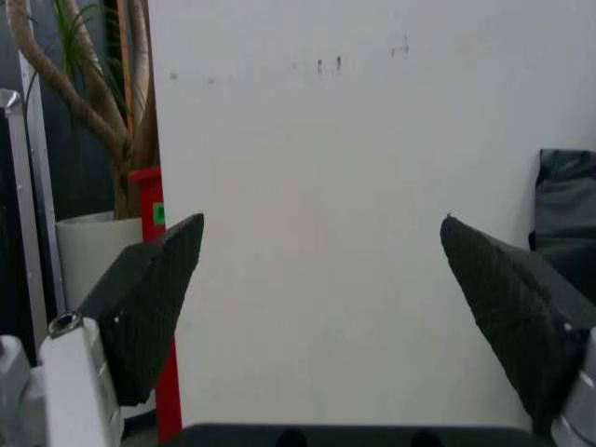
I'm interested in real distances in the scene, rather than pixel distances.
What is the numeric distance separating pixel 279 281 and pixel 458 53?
1.252 feet

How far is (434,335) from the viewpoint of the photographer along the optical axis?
480 mm

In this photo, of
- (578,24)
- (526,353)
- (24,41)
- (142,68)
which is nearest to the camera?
(526,353)

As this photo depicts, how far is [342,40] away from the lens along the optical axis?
18.52 inches

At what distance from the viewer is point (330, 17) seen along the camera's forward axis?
1.544 ft

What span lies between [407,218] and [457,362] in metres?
0.19

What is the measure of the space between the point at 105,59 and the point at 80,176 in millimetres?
309

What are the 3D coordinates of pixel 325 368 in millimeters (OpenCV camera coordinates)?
(51, 179, 514)

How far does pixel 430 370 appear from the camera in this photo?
1.592 feet

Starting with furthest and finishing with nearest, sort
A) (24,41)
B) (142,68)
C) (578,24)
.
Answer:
(142,68), (24,41), (578,24)

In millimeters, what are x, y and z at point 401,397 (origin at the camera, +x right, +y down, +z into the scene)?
(175, 209, 497)

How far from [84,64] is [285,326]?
35.64 inches

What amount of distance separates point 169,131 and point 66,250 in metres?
0.45

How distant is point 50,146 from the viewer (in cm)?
94.6

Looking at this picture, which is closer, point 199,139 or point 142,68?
point 199,139

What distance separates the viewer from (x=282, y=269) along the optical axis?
0.51 m

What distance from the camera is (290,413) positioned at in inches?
20.92

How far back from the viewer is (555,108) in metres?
0.43

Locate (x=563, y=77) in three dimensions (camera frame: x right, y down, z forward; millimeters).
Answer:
(377, -158, 421)

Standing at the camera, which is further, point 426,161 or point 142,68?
point 142,68

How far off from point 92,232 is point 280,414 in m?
0.58

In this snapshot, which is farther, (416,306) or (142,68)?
(142,68)

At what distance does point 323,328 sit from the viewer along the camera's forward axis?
50.9 centimetres
